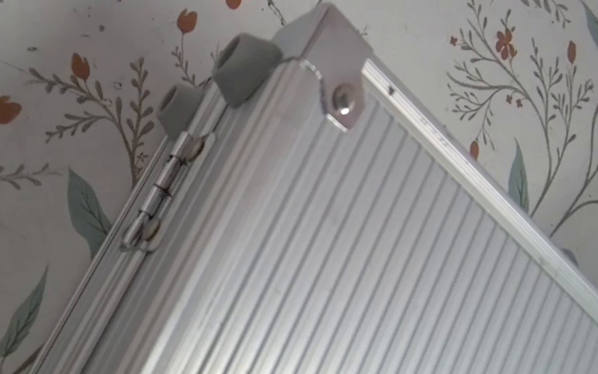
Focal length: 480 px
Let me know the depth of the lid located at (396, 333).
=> 11.8 cm
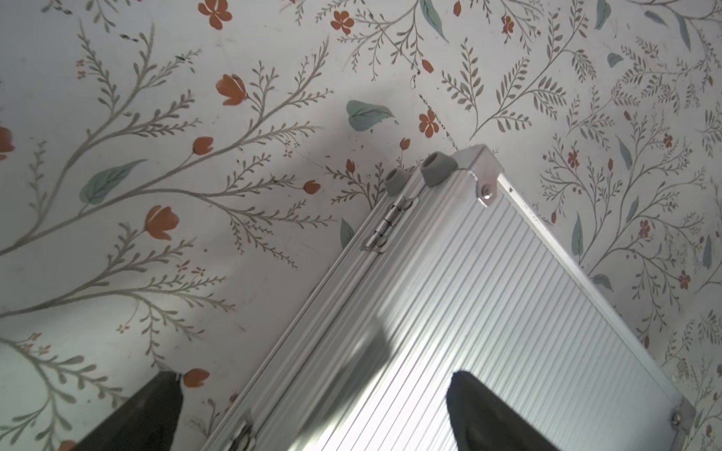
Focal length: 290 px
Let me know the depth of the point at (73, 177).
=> 12.1 cm
